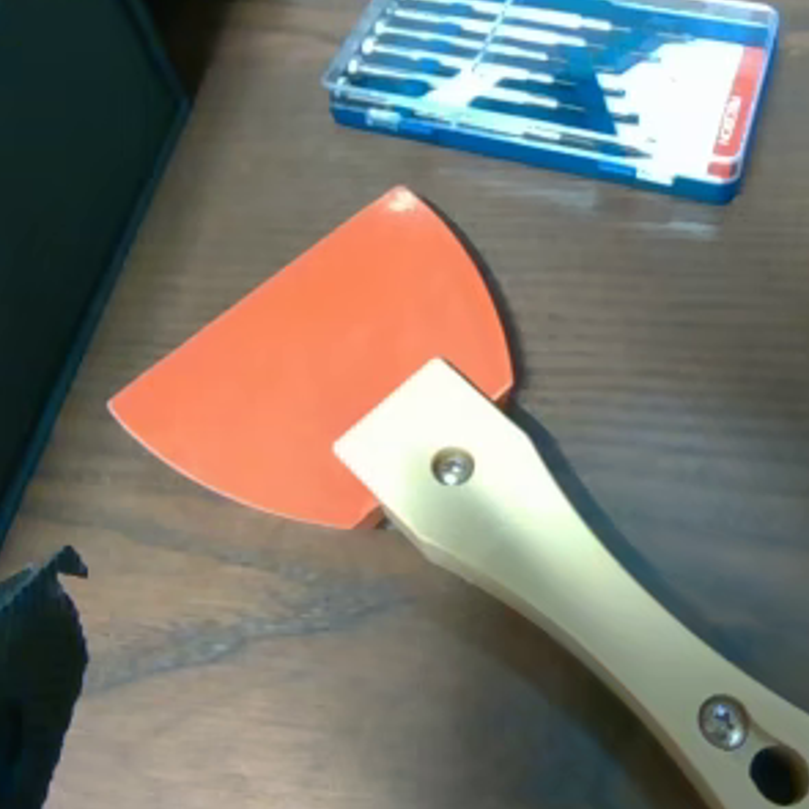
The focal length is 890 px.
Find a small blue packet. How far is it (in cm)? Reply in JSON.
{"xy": [560, 72], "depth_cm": 27.5}
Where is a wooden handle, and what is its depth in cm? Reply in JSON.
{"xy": [448, 445], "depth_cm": 20.4}
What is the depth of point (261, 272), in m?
0.255
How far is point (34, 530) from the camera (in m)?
0.216
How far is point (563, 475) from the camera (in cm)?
21.3
